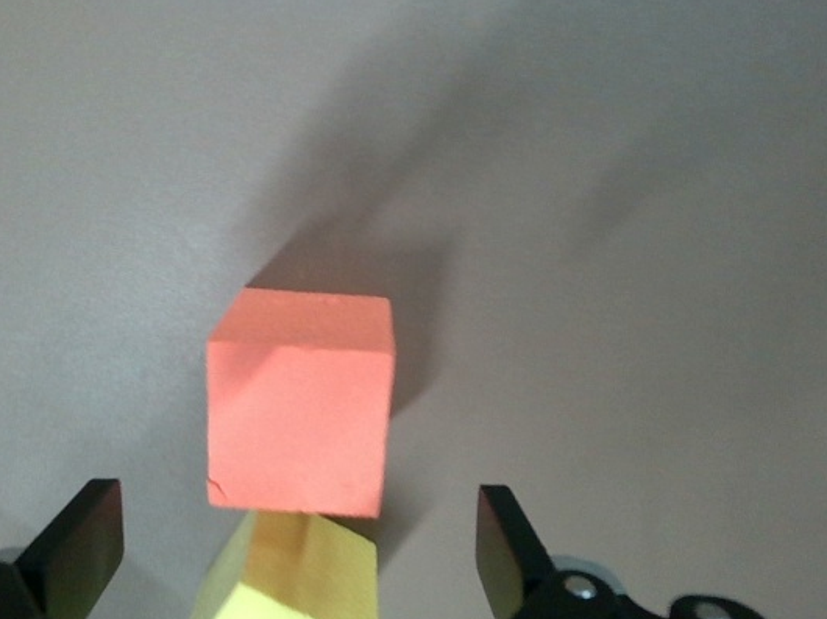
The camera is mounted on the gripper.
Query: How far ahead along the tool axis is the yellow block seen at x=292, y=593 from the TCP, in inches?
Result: 2.3
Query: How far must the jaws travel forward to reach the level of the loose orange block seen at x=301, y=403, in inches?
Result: 1.3
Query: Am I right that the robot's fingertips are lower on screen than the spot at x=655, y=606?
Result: no
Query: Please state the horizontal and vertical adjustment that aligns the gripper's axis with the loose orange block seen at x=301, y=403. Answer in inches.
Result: left 0.1 / up 0.9
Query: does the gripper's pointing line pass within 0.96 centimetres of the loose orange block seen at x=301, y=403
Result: no
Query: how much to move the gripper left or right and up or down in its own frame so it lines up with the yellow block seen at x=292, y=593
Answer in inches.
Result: left 0.3 / down 2.3
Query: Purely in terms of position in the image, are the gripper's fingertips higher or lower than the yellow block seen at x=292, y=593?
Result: higher
